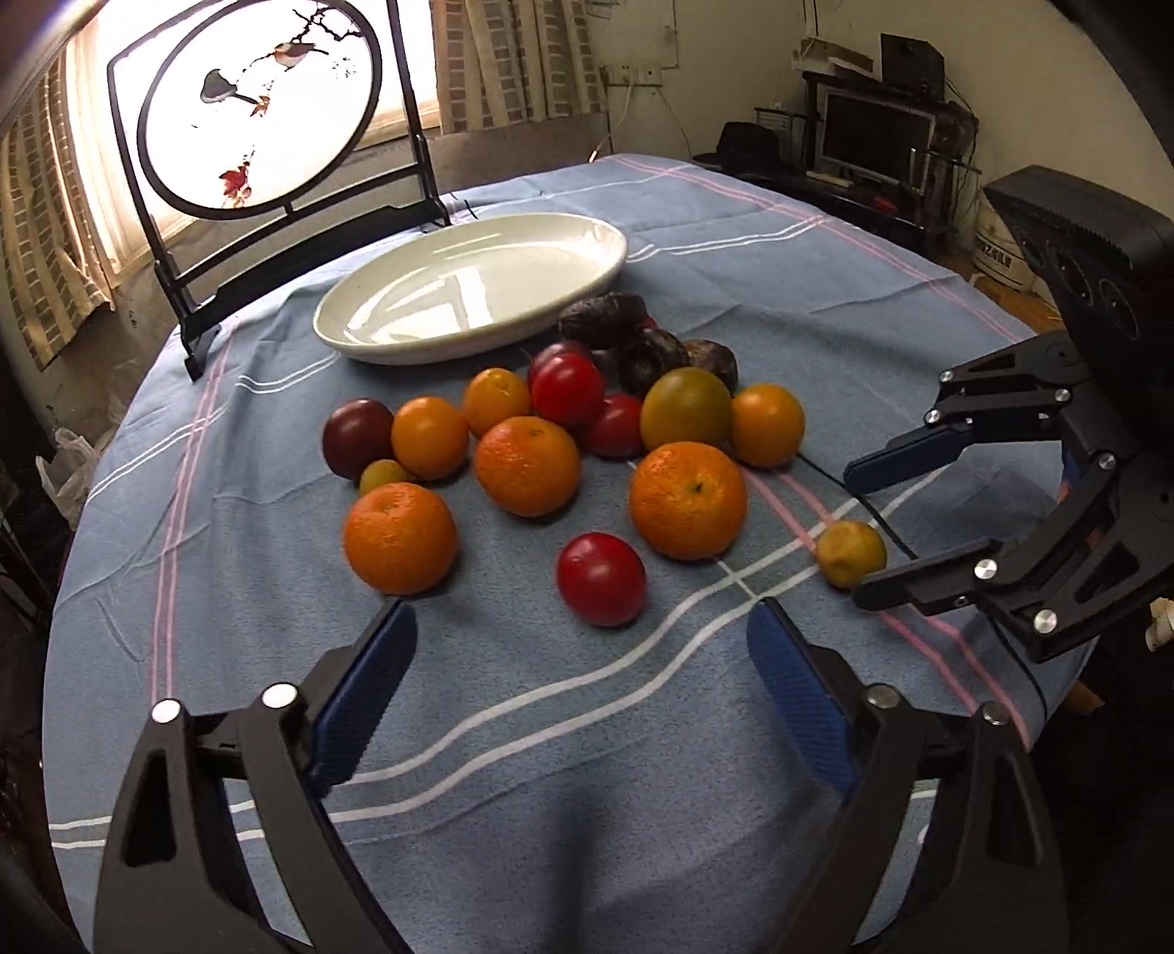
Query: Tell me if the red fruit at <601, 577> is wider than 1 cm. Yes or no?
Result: yes
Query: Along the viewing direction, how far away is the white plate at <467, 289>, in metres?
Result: about 0.339 m
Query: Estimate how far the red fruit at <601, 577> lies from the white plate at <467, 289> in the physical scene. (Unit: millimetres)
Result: about 293 mm
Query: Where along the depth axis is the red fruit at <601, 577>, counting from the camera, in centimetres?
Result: about 13.9 cm
